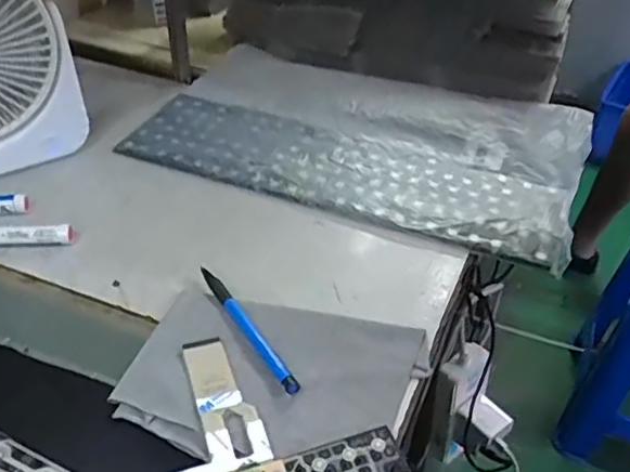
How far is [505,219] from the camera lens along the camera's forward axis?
549 millimetres

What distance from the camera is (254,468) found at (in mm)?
368

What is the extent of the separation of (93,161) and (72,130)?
35 millimetres

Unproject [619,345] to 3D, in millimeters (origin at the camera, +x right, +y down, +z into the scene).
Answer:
(667, 241, 1366)

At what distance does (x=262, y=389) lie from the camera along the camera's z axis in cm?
41.0

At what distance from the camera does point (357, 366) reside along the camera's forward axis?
1.419 feet

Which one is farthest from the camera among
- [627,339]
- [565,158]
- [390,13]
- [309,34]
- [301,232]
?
[627,339]

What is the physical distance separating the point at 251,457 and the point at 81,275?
0.221 metres

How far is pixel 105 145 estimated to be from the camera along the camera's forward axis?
0.639m

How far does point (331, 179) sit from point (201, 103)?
0.200m

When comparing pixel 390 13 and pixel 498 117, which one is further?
pixel 390 13

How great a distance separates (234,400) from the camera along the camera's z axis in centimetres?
40.3

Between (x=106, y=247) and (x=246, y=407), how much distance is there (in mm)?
209

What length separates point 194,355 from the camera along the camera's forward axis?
1.406ft

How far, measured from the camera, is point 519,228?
53.9 cm

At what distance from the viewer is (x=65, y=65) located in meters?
0.584

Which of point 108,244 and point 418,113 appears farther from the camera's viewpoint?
point 418,113

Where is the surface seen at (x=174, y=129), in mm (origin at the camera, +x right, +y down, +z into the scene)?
(-147, -112, 667)

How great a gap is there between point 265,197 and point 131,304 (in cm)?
16.2

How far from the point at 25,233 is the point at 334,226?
0.836ft

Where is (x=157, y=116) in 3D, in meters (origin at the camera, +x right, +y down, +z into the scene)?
(-0.168, -0.128, 0.683)

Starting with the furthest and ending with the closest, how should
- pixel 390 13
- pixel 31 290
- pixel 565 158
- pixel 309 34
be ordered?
1. pixel 390 13
2. pixel 309 34
3. pixel 565 158
4. pixel 31 290

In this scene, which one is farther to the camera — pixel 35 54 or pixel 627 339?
pixel 627 339
